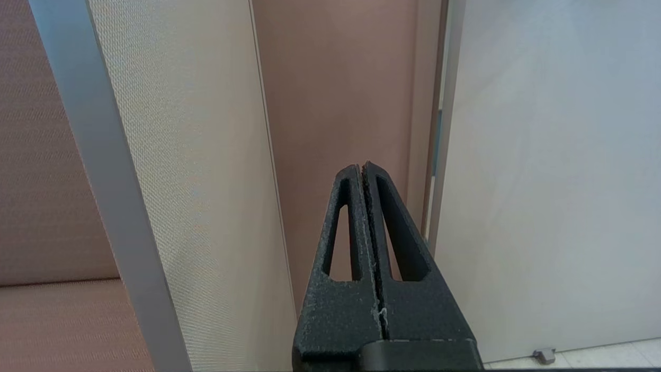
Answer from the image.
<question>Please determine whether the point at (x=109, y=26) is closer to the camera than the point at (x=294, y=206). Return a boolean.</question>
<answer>true</answer>
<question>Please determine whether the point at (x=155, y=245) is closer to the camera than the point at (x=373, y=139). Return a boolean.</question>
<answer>true</answer>
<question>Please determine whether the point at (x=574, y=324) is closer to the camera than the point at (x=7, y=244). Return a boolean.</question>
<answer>false</answer>
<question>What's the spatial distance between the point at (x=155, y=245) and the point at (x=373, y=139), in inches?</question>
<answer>18.9in</answer>
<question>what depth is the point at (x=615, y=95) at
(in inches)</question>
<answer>20.9in</answer>
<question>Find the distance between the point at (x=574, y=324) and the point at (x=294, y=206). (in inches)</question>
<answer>28.0in</answer>
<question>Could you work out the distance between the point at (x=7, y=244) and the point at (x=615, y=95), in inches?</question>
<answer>39.4in</answer>
